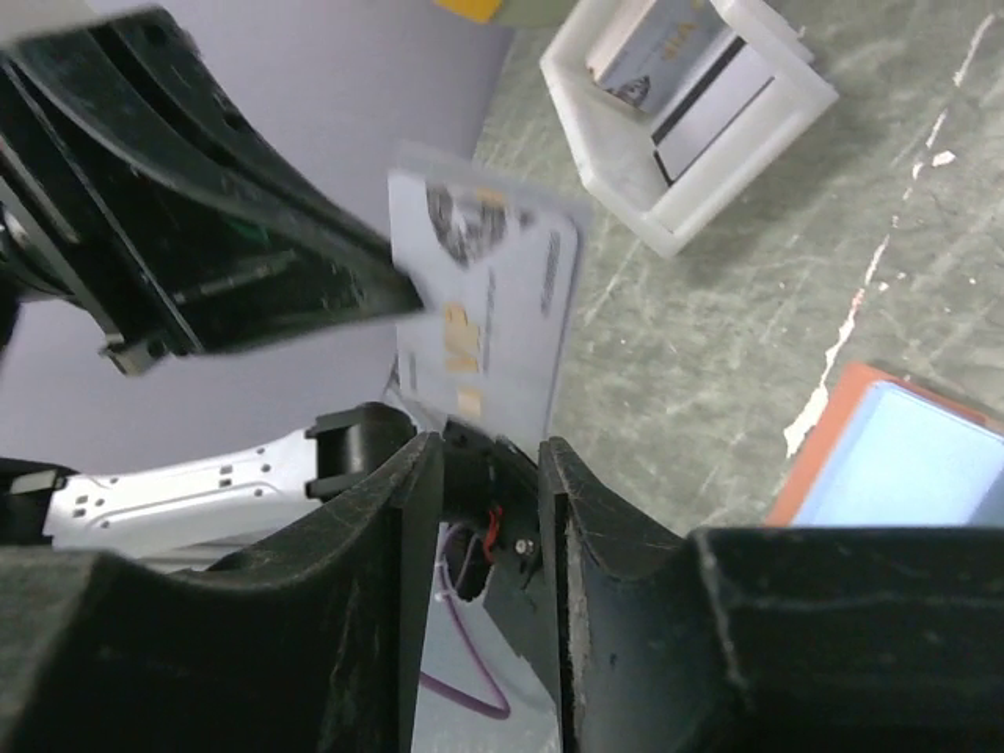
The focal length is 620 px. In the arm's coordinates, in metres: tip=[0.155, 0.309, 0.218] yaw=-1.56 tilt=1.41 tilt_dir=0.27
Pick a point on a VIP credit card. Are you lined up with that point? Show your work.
VIP credit card: at (490, 247)
Where the gripper would land if it went straight down: (910, 511)
Offset right in the image ≈ 0.005 m (as if seen from straight overhead; perspective puts the point's pixel left of the landing spot)
Offset up in the image ≈ 0.050 m
Image right, in the arm's axes = (cos(yaw), sin(yaw)) = (cos(-1.56), sin(-1.56)) = (0.011, -1.000)
Image up, in the arm's axes = (-sin(yaw), cos(yaw)) = (1.000, 0.011)
Move = offset right × image right + offset up × image up = 0.005 × (0.011, -1.000) + 0.050 × (1.000, 0.011) = (0.050, -0.004) m
Target = tip + move = (0.155, 0.309) + (0.050, -0.004) = (0.205, 0.305) m
Length of the move = √(0.050² + (-0.004)²) = 0.050 m
Lined up (within 0.02 m)? 0.050 ≥ 0.02, so no
